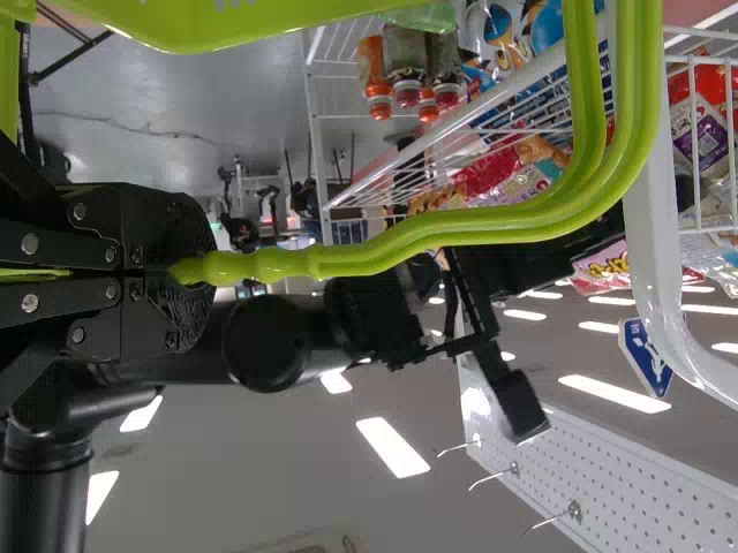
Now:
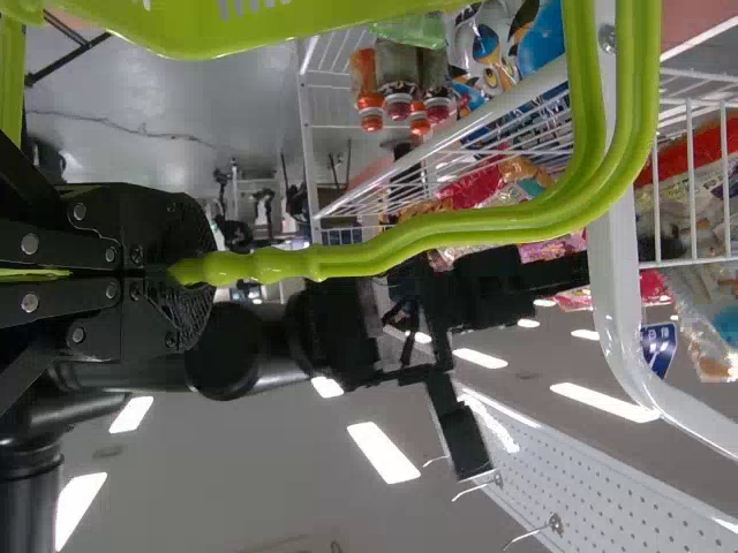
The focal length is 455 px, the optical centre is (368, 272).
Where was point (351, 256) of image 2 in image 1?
moved
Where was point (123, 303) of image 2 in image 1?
on the gripper
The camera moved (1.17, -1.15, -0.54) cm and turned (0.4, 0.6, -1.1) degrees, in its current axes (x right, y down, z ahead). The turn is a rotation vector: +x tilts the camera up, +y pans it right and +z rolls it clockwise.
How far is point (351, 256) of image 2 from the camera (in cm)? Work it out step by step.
Same point in image 1: it moved, so can't triangulate
Depth ≈ 16.4 cm
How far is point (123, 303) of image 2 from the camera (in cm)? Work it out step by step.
Same point in image 1: it moves with the camera, so can't triangulate
Depth ≈ 14.7 cm
